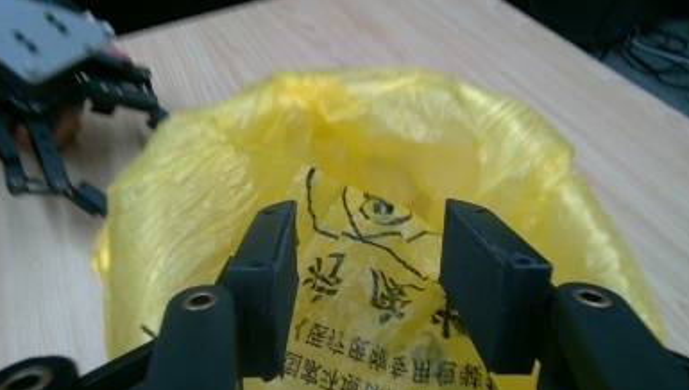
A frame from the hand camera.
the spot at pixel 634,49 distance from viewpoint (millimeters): 1601
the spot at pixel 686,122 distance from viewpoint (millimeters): 375
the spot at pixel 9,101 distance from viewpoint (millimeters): 241
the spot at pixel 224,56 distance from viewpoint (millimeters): 414
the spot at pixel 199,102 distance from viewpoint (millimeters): 369
